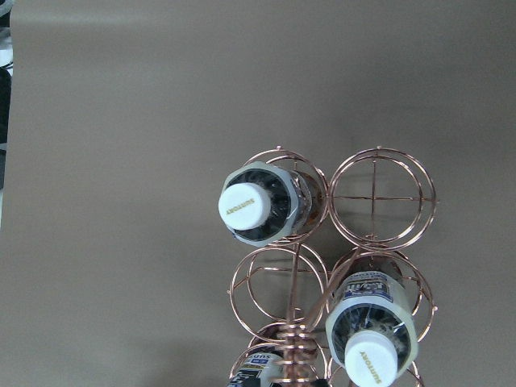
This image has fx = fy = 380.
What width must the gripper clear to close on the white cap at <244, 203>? 3.6 cm
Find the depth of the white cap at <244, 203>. 26.1 cm
